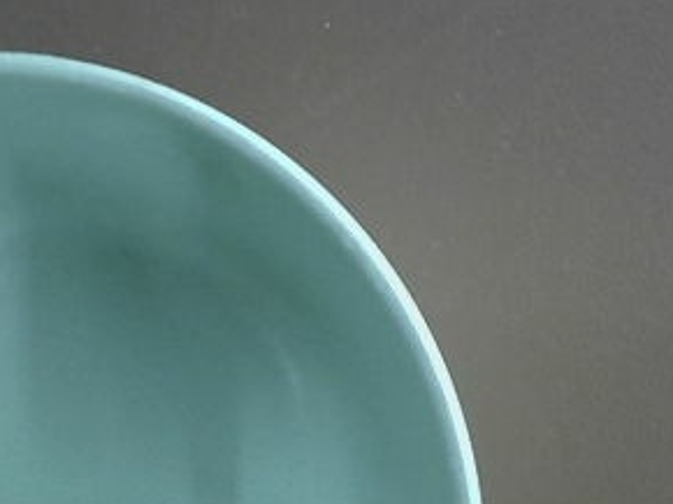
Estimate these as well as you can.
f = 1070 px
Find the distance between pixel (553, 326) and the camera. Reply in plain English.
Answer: 198 mm, roughly.
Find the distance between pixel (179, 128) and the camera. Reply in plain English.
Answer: 152 mm, roughly.
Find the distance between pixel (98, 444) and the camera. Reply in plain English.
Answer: 205 mm, roughly.
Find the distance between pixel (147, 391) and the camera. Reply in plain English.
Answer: 203 mm, roughly.
